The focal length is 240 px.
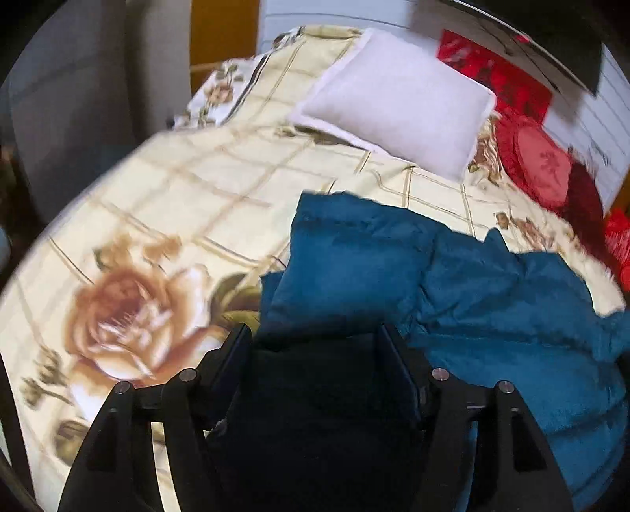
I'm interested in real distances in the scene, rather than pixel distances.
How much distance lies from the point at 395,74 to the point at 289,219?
42.4 centimetres

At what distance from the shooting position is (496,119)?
534 mm

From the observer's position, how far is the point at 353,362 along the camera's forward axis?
0.11m

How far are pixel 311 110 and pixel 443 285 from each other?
1.431 feet

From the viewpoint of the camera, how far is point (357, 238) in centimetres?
12.9

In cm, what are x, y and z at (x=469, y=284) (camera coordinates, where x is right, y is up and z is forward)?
(9.0, -1.2, 12.1)

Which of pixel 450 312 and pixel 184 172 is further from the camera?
pixel 184 172

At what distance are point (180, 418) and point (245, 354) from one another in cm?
5.0

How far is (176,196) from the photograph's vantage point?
25.1cm

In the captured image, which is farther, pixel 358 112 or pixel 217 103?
pixel 217 103

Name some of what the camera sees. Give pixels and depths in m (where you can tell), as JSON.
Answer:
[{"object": "red round cushion", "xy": [540, 162]}, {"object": "white pillow", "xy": [394, 99], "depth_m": 0.377}, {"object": "large teal plush garment", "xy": [453, 284], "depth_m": 0.121}]

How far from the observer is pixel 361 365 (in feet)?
0.35

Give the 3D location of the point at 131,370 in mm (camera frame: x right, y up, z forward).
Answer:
(-140, -80, 132)

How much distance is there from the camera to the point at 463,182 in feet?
1.28

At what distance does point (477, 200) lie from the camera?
35.2cm

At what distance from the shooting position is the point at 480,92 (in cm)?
38.7

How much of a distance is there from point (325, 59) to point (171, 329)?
0.63 meters

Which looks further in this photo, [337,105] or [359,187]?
[337,105]
